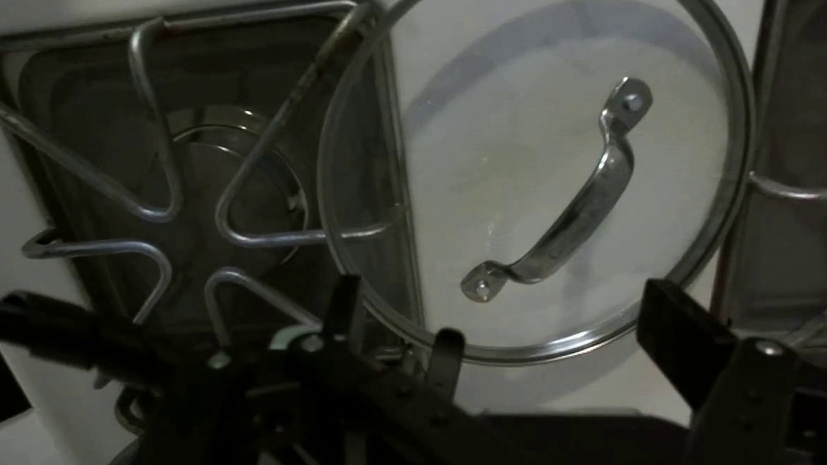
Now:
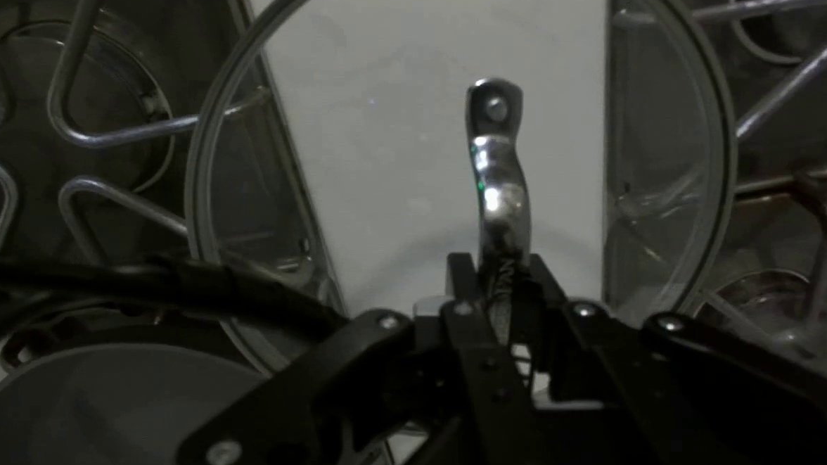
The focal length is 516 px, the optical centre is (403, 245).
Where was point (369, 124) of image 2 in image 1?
[491, 242]
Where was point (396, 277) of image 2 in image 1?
[489, 378]
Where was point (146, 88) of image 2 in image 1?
[292, 188]
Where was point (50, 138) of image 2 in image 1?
[202, 224]
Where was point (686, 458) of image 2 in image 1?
on the gripper
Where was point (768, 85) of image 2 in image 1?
out of view
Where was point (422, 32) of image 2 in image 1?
[556, 170]
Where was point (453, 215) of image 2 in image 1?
[555, 330]
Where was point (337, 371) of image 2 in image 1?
on the gripper
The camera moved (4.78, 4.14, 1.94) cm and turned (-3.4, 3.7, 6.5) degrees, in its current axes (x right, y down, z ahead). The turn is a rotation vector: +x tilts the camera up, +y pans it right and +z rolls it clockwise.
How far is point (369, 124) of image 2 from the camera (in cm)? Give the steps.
Same point in image 1: (491, 242)
Lens distortion: small
With the camera's turn undone = (491, 242) rotated by (3.4, -3.7, -6.5) degrees = (455, 204)
Parallax in x = 455 - 369 = 86 px
Pixels from centre = 455 - 403 = 52 px
Depth = (focal length * move right - pixels from centre * move ahead) / parallax = (516 * 4.78 - 52 * 1.94) / 86 = (2466.48 - 100.88) / 86 = 2365.6 / 86 = 27.5 cm
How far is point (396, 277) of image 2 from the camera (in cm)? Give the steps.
Same point in image 1: (489, 378)
Lens distortion: small
With the camera's turn undone = (489, 378) rotated by (3.4, -3.7, -6.5) degrees = (467, 336)
Parallax in x = 467 - 396 = 71 px
Pixels from centre = 467 - 403 = 64 px
Depth = (focal length * move right - pixels from centre * move ahead) / parallax = (516 * 4.78 - 64 * 1.94) / 71 = (2466.48 - 124.16) / 71 = 2342.32 / 71 = 33.0 cm
